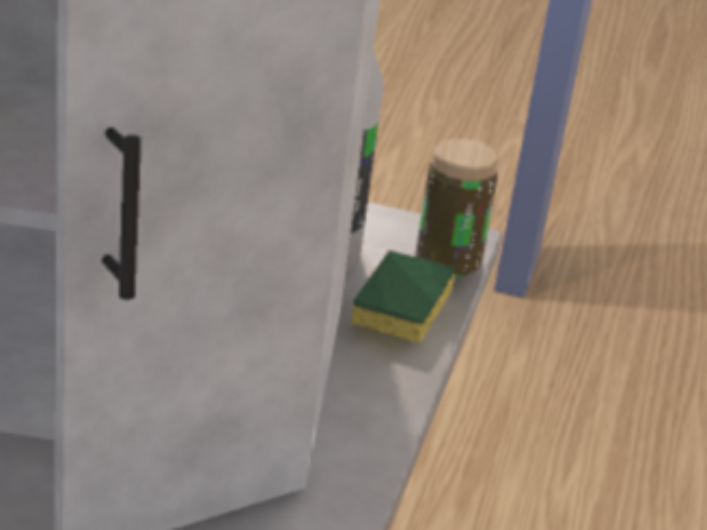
Input: Of the jar at <458, 205> and pixel <285, 434>, which sits deeper in the scene? Answer in JSON.
Output: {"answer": "jar at <458, 205>"}
Input: Which is closer to the camera if you compare pixel <50, 444> and pixel <445, 166>? Answer in JSON.
Output: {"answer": "pixel <50, 444>"}
Input: What's the z-distance of pixel <22, 395> from the camera? In feet, please. Answer in JSON.
Output: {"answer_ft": 4.0}
Input: how far past pixel <333, 399> is pixel <576, 363>, depth-wise
In feet, please. Answer in JSON.
Output: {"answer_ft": 5.2}
Input: Please tell me the depth of pixel <309, 354> as seen from the camera. In feet, please. Answer in JSON.
Output: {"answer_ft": 3.7}
Input: Calculate the distance from pixel <50, 444> to pixel <333, 399>. In feet, please. Answer in JSON.
Output: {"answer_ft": 0.8}
